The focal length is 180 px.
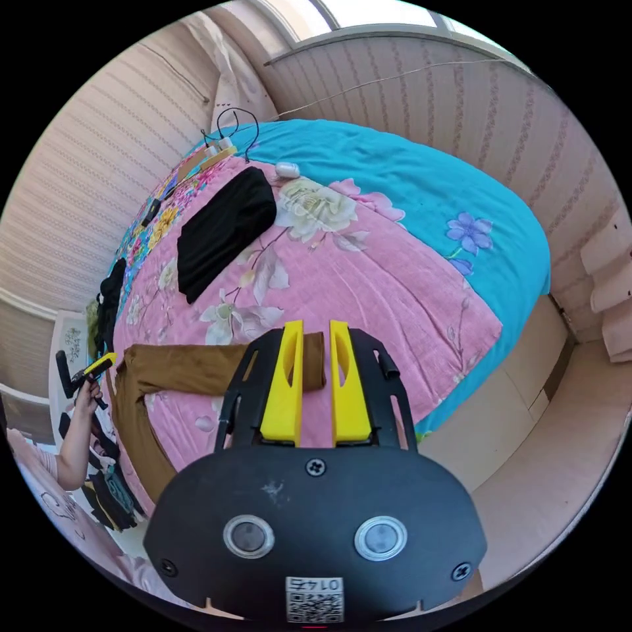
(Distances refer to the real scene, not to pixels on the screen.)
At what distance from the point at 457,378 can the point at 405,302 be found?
4.14 inches

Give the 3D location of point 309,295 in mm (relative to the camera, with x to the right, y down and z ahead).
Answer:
(-12, -36, 240)

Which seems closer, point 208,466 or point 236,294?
point 208,466

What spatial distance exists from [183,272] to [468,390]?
0.537 m

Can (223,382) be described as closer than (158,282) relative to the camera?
Yes

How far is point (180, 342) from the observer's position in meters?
0.316

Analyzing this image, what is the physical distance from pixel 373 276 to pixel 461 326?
0.118m

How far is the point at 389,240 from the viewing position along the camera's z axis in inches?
8.56

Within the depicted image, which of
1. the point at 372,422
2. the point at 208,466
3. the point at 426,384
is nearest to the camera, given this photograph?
the point at 208,466

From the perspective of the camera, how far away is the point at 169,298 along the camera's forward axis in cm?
36.8

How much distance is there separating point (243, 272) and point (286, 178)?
228mm

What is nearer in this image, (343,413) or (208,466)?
(208,466)

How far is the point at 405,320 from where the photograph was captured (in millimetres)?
189

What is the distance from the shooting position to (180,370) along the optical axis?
29.0 cm

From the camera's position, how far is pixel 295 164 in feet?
0.991

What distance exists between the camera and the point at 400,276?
0.661 ft

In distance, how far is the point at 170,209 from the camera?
54.6 centimetres

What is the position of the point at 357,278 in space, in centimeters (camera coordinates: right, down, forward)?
(4.8, -5.4, 22.1)

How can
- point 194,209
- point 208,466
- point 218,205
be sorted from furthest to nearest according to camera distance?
point 194,209 → point 218,205 → point 208,466

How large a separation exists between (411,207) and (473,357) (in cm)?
22.0

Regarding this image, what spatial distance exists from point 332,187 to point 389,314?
245 mm

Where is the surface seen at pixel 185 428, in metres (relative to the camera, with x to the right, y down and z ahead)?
(-0.252, 0.201, 0.261)

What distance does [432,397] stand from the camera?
16.4cm
